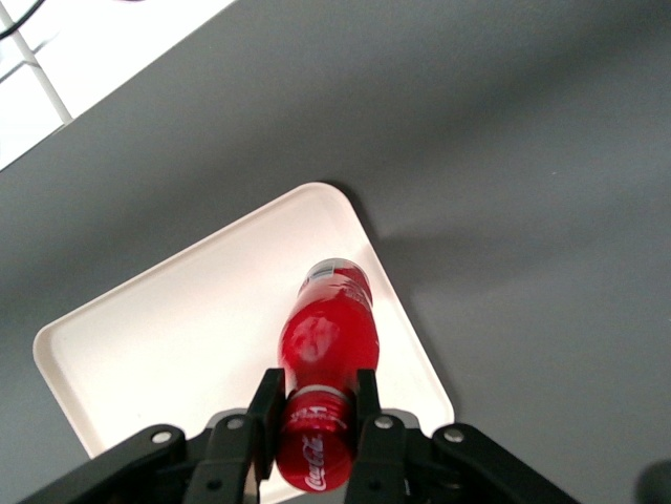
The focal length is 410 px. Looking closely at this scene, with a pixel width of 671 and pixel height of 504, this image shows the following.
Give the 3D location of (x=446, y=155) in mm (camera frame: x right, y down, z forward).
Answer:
(89, -81, 340)

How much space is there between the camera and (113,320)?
40.9 centimetres

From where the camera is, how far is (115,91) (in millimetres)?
372

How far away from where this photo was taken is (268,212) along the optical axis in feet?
1.209

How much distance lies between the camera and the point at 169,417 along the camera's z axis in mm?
417

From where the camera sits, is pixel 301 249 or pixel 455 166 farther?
pixel 301 249

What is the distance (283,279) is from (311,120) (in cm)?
14.5

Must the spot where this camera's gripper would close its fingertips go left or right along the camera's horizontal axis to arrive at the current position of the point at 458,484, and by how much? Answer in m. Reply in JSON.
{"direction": "right", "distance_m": 0.037}

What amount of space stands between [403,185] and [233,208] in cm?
15.6

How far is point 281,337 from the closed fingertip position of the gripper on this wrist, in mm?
38

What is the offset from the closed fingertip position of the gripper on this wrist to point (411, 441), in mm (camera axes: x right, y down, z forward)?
(29, -3, -49)

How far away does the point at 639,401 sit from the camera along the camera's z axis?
1.142 ft

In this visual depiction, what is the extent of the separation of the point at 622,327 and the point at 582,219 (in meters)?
0.099

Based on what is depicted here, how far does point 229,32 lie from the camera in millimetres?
350

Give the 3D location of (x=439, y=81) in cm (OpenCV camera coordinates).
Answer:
(8.2, -14.1, 33.2)

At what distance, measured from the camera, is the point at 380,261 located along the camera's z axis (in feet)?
1.187

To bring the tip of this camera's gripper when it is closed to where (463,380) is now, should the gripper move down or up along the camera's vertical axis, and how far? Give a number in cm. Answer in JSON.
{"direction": "down", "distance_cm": 6.4}

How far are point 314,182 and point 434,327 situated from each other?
6.65 inches

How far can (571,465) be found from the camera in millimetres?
365

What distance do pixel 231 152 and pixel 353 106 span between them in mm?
118

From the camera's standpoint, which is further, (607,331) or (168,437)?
(607,331)

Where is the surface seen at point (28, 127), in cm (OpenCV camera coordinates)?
(-31.9, -12.8, 41.0)

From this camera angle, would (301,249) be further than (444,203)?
Yes

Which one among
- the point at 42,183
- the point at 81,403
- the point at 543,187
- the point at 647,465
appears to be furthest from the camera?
the point at 81,403

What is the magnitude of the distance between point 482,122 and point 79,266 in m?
0.407

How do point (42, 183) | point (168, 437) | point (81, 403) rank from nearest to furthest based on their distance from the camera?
point (168, 437), point (42, 183), point (81, 403)

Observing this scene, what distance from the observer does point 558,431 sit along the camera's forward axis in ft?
1.189
